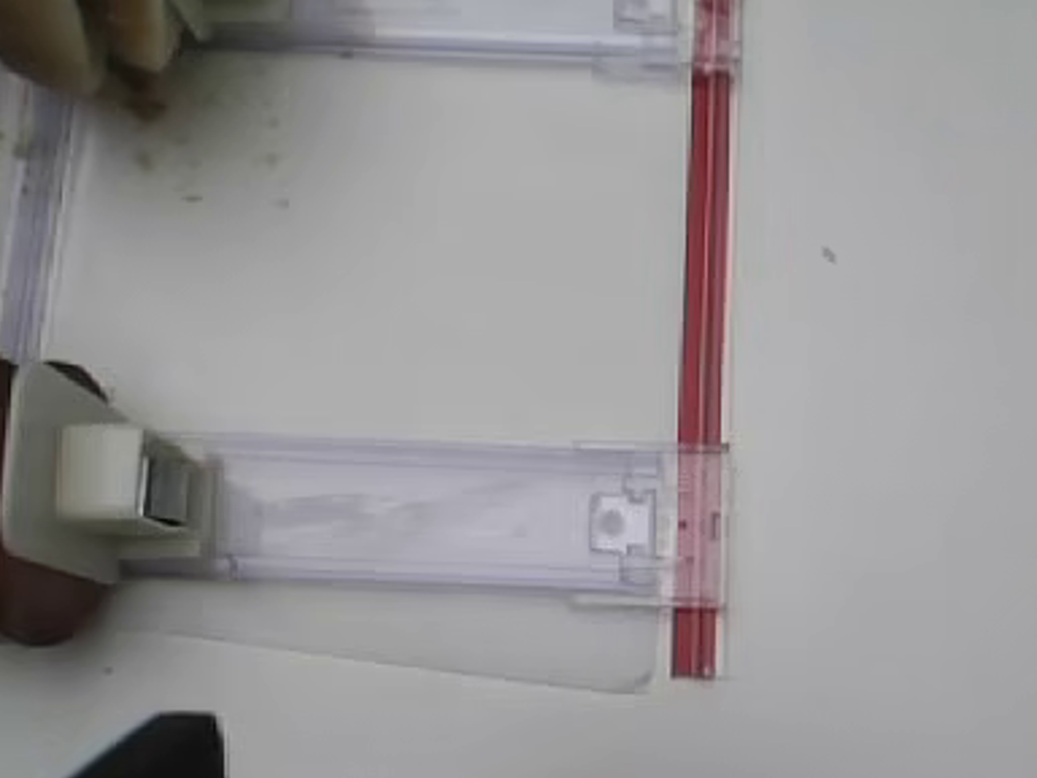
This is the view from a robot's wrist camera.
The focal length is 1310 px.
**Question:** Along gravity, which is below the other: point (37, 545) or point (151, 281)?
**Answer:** point (151, 281)

